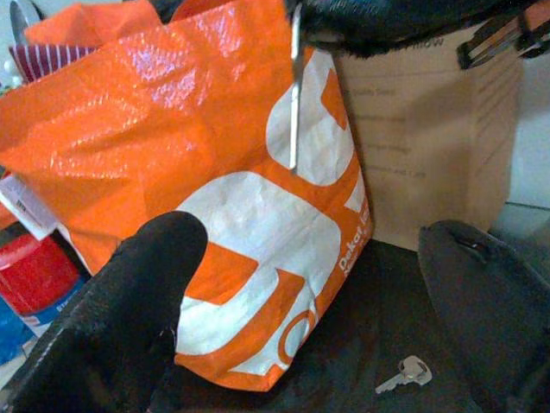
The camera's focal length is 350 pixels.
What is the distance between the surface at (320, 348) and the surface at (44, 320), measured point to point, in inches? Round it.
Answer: ~11 inches.
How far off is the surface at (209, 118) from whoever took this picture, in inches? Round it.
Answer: ~10 inches.
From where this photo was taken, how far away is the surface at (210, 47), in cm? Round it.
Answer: ~25 centimetres.
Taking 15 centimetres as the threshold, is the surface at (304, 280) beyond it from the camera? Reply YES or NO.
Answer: YES.
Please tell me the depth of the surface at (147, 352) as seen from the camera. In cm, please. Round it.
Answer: ~7 centimetres.
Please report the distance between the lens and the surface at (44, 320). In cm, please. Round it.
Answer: ~34 centimetres.
